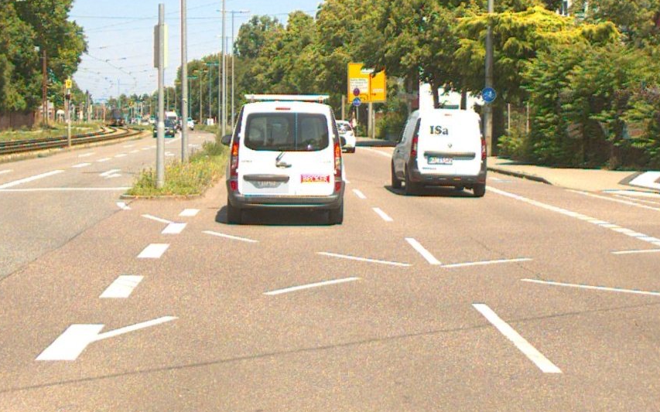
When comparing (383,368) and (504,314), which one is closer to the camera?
(383,368)

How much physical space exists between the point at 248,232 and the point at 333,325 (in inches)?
304

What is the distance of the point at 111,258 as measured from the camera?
44.8ft

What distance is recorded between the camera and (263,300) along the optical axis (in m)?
10.7

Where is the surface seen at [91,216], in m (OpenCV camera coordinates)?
(-3.72, 0.16, 19.54)

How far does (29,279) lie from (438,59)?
219 feet

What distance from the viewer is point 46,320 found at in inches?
375

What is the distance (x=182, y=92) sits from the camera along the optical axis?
104 feet

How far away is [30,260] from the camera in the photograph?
44.4 ft

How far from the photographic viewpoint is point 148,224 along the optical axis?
1813 centimetres

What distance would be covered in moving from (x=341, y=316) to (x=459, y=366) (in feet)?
6.87

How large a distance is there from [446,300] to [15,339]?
377 cm

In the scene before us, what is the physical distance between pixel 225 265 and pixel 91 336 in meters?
4.48

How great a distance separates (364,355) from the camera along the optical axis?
815 centimetres

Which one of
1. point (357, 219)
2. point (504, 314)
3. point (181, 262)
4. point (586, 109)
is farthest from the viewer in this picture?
point (586, 109)

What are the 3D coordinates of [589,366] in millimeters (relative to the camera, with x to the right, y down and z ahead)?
(1603, 943, 7835)

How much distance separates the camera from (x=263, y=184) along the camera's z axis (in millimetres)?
17772

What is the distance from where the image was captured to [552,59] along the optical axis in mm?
43997

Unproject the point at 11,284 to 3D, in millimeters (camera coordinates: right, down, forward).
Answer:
(-2954, 695, 11630)

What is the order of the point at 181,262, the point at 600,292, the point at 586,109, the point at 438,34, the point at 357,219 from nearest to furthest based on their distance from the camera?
the point at 600,292 < the point at 181,262 < the point at 357,219 < the point at 586,109 < the point at 438,34

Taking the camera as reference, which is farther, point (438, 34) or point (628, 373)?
point (438, 34)

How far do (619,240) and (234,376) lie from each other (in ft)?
33.7

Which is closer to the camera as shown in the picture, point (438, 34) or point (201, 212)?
point (201, 212)
